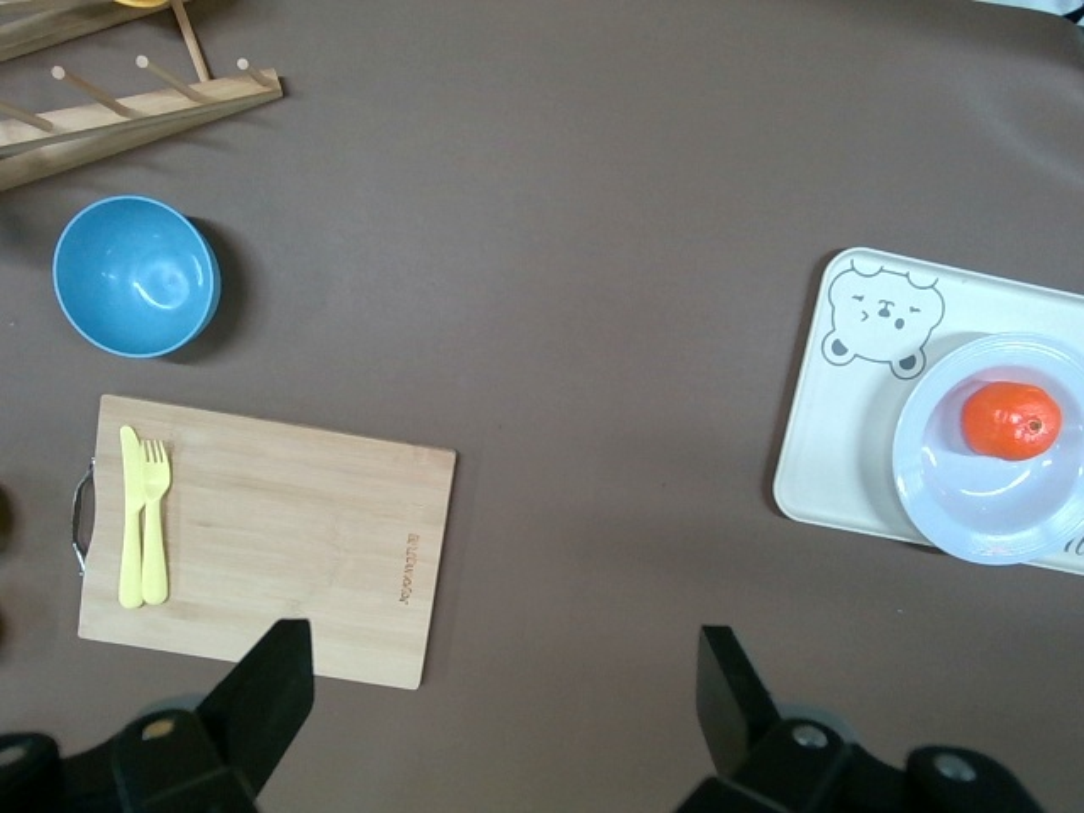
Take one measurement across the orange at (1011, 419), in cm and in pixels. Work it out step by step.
Real size ≈ 7.1 cm
Edges: (1011, 381), (1011, 459)
Size in the image = 459 - 381 = 78 px
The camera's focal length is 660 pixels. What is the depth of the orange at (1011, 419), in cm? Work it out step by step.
Distance = focal length × real size / size in the image = 660 × 7.1 / 78 = 60.1 cm
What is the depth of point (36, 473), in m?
0.617
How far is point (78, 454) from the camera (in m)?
0.616
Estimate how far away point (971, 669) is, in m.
0.665
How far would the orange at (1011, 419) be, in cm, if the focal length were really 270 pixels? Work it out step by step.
Distance = focal length × real size / size in the image = 270 × 7.1 / 78 = 24.6 cm
